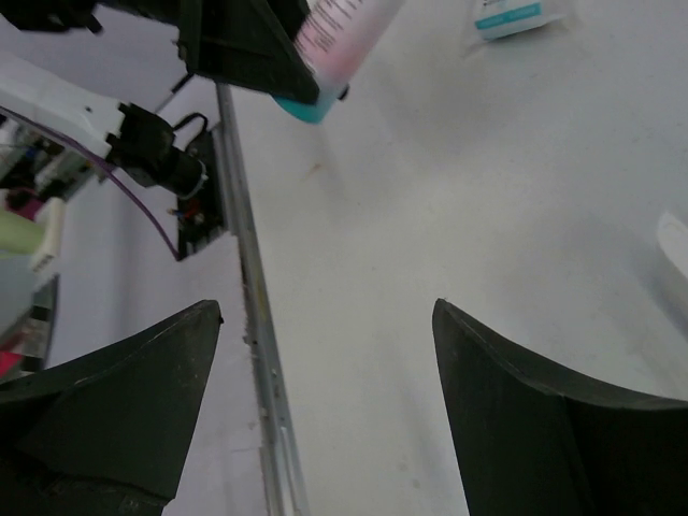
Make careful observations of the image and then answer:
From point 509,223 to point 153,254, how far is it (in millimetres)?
553

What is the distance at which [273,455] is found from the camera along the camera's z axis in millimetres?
407

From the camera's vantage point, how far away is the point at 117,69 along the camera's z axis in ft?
2.57

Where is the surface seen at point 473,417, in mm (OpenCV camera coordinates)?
(34, 40, 110)

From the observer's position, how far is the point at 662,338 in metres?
0.27

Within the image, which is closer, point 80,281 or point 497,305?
point 497,305

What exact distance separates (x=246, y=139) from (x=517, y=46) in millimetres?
388

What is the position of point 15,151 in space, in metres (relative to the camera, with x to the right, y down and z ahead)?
(-0.945, -0.326, 1.196)

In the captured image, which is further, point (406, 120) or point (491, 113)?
point (406, 120)

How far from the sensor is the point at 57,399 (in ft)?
0.22

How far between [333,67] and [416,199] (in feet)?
0.59

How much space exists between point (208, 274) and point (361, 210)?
24.5 centimetres

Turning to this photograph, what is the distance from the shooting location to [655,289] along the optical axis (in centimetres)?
27.7

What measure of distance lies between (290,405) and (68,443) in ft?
1.19

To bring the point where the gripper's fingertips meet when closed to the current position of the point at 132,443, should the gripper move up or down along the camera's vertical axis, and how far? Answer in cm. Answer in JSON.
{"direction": "down", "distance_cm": 2.2}

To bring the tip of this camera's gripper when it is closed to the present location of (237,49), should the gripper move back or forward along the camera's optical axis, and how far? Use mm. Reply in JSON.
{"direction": "forward", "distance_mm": 118}

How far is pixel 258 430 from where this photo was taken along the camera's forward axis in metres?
0.42

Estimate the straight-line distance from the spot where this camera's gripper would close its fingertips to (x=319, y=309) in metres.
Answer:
0.29

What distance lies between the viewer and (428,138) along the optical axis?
43.2 centimetres

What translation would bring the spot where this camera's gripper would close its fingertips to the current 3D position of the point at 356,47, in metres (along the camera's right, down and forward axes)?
(0.014, -0.151, 0.109)

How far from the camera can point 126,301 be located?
67.4 centimetres

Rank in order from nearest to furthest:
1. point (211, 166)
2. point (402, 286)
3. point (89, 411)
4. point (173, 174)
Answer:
point (89, 411), point (402, 286), point (173, 174), point (211, 166)

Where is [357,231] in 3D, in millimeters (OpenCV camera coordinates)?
(14, -34, 443)

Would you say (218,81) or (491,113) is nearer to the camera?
(218,81)

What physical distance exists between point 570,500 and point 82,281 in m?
0.91

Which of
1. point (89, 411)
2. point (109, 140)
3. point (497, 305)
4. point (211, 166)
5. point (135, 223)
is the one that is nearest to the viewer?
point (89, 411)

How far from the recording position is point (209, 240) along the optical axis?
59.4cm
